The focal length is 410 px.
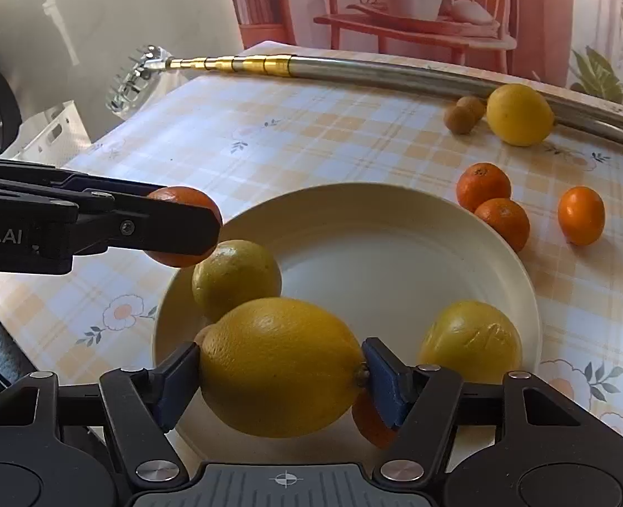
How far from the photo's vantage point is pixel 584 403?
0.170 m

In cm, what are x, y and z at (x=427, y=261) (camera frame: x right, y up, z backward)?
(7.0, -0.5, -24.6)

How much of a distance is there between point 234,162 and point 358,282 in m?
0.186

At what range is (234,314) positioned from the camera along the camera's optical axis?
129 mm

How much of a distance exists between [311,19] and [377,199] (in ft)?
2.687

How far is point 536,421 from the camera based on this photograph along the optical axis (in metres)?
0.076

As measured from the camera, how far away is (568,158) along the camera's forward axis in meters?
0.316

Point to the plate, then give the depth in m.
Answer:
(411, 246), 0.256 m

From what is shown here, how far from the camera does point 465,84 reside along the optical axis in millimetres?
386

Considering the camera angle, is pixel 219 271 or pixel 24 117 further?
pixel 24 117

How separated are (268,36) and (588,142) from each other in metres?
0.894

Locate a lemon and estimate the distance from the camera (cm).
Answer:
(280, 367), 11.6 cm

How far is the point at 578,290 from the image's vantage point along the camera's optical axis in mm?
219

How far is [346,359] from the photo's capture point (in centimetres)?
12.3

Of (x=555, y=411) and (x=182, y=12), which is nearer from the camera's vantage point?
(x=555, y=411)

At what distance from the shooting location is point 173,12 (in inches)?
45.42

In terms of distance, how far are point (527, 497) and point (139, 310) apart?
25.4 cm

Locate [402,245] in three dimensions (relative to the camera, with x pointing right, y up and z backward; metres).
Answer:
(0.057, 0.005, -0.257)
